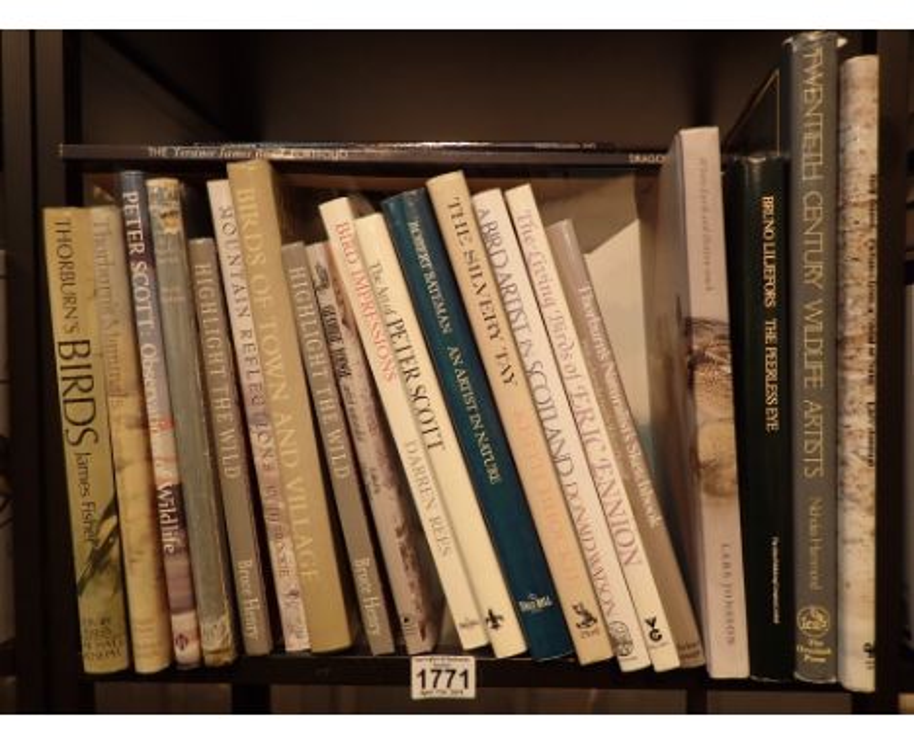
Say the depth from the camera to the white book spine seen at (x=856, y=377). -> approx. 382 mm
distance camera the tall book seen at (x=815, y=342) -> approx. 382 mm
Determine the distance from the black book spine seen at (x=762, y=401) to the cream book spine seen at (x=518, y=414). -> approx. 122 mm
